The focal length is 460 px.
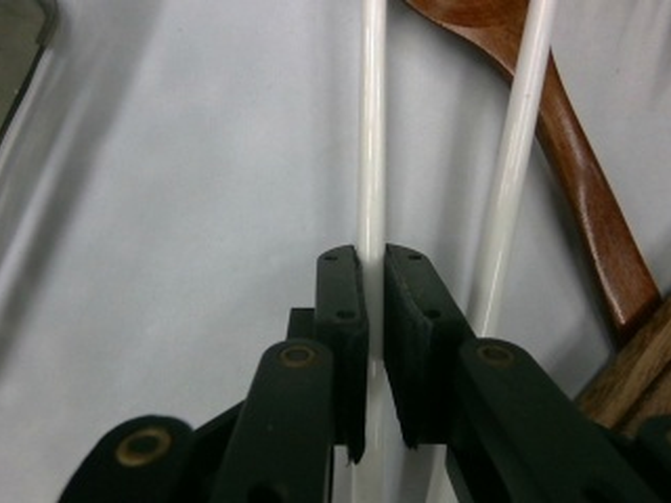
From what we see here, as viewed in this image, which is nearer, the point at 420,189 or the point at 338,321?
the point at 338,321

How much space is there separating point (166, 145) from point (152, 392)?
62mm

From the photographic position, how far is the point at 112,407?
113 millimetres

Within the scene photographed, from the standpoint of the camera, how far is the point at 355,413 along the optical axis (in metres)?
0.074

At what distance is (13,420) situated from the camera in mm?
113

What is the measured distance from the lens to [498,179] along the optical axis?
0.112 m

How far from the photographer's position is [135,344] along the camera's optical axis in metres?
0.114

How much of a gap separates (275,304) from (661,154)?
0.336ft

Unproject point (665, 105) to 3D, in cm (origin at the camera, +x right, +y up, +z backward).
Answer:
(8.2, 3.6, -11.2)

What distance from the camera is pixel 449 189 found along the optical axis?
0.371 ft

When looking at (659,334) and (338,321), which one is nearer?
(338,321)

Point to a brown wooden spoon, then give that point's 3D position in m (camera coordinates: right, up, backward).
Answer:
(575,166), at (0.054, 0.019, -0.103)

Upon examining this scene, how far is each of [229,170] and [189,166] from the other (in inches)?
0.40

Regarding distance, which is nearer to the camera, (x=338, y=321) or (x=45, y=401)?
(x=338, y=321)

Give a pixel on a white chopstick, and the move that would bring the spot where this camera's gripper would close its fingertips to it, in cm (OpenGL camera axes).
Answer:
(370, 147), offset (0.0, 3.3, 0.1)

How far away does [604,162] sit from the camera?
0.369 ft

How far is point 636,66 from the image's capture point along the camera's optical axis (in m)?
0.113

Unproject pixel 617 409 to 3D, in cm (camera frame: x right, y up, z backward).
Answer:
(6.2, -3.5, -9.9)

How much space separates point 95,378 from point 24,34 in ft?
0.276
